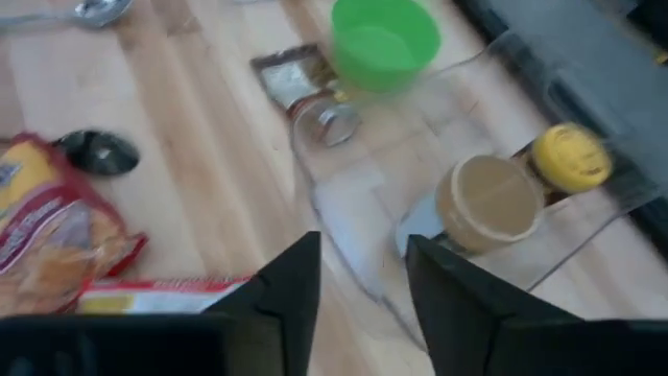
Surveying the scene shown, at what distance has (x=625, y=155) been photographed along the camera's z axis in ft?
1.24

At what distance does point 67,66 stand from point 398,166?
12.69 inches

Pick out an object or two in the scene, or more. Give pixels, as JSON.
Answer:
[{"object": "clear bin", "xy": [491, 125]}]

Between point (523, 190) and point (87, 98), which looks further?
point (87, 98)

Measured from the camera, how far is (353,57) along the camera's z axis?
1.072 ft

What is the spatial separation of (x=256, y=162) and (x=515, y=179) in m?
0.21

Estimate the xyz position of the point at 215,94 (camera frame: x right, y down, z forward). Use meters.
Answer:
(-0.115, -0.092, 0.327)

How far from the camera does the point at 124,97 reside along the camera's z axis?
307 millimetres

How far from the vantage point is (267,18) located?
1.251 ft

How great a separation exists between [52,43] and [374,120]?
12.40 inches

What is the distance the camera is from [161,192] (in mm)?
278

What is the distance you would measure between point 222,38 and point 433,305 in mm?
363

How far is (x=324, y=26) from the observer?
0.39 metres

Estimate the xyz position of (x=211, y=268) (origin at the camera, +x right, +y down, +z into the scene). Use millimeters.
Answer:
(-95, 61, 261)

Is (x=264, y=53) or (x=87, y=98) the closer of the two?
(x=87, y=98)

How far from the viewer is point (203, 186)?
28.7cm

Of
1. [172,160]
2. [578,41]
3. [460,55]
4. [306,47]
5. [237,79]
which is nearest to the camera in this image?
[172,160]

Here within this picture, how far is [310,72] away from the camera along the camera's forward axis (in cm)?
35.9
